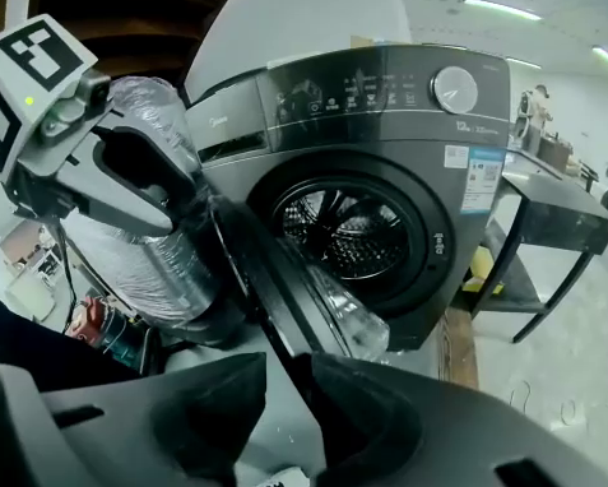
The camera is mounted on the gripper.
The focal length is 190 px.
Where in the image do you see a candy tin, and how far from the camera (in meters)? I don't see any candy tin in this image.
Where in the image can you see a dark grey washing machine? (391, 180)
